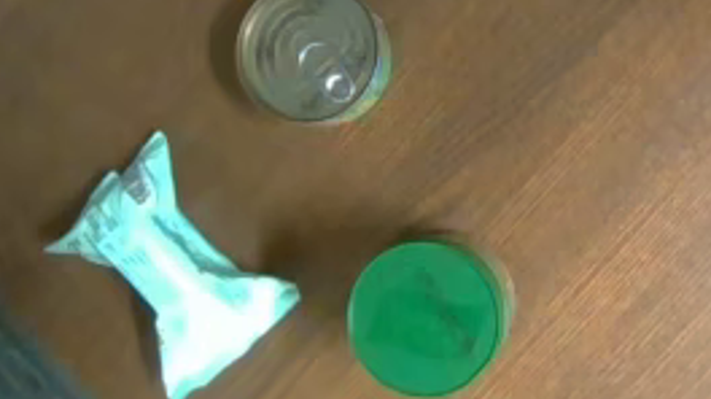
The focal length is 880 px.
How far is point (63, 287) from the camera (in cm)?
48.9
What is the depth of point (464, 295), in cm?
36.8
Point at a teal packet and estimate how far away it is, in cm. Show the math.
Pixel: (219, 303)
Edges: (98, 190), (241, 354)
Size in pixels = sqrt((241 - 98)**2 + (354 - 190)**2) = 218 px
Actual size ~ 11.3 cm
Distance = focal length * actual size / size in pixels = 880 * 11.3 / 218 = 45.6 cm
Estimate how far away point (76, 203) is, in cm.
49.2
